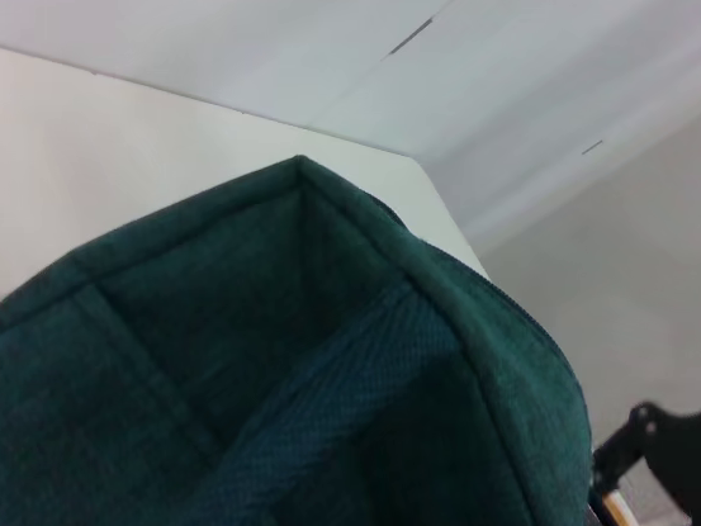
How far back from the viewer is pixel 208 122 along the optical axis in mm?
563

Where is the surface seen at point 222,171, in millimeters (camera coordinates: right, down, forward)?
(-90, -64, 541)

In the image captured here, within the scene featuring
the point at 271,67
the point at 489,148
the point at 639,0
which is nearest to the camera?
the point at 271,67

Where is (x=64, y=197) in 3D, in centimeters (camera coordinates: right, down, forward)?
(-14.6, -3.4, 39.7)

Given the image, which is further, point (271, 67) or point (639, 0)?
point (639, 0)

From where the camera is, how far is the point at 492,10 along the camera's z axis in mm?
627

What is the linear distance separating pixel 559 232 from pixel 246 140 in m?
0.985

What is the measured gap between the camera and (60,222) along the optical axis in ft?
1.262

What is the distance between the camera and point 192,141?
0.531m

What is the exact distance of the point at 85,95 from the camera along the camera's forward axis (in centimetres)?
46.0

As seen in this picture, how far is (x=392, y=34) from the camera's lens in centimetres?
58.7

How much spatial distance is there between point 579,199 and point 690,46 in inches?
20.09

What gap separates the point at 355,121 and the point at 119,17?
0.305m

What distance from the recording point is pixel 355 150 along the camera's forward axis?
2.567 feet

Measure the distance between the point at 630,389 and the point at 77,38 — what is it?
125.7 centimetres

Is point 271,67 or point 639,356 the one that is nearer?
point 271,67

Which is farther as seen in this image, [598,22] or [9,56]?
[598,22]

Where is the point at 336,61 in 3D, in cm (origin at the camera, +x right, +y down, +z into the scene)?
(-1.1, -15.3, 58.8)

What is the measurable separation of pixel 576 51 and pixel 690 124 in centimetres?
66.5

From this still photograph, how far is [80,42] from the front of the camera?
1.428 feet

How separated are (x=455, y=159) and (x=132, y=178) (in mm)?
549

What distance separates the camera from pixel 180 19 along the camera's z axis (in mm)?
456

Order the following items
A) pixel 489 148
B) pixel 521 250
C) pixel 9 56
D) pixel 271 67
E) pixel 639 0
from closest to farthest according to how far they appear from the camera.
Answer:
pixel 9 56 → pixel 271 67 → pixel 639 0 → pixel 489 148 → pixel 521 250
